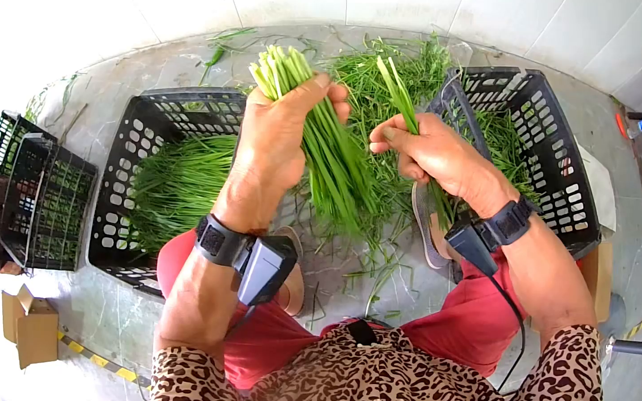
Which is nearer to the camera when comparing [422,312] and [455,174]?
[455,174]

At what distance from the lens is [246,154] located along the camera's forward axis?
20.9 cm

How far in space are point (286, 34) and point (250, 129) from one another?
84.2 centimetres

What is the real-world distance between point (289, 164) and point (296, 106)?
0.161 feet

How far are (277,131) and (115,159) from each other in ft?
1.826

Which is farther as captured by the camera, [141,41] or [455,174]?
[141,41]

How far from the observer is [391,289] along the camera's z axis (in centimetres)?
66.5

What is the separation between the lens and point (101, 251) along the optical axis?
50.2 centimetres

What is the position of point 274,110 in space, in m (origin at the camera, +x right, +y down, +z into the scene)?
(-0.036, -0.070, 0.204)

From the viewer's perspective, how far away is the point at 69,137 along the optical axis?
789 mm

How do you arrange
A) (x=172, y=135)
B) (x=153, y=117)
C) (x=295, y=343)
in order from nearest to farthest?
(x=295, y=343) < (x=153, y=117) < (x=172, y=135)

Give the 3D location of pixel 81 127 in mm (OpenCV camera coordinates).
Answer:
(-1017, -301, 799)

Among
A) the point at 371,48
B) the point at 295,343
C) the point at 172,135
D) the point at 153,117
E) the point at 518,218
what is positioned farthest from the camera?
the point at 371,48

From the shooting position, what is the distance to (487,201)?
233 millimetres

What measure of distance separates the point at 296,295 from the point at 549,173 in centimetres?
73.6

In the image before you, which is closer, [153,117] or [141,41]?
[153,117]

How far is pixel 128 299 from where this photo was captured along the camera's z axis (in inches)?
26.46

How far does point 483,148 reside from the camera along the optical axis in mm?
451

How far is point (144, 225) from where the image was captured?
2.069 feet

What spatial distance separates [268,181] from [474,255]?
0.220m

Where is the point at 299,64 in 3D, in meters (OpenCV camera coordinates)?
(-0.019, -0.119, 0.221)

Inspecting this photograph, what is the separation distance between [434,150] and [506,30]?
1.017 metres

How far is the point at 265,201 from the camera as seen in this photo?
0.754ft
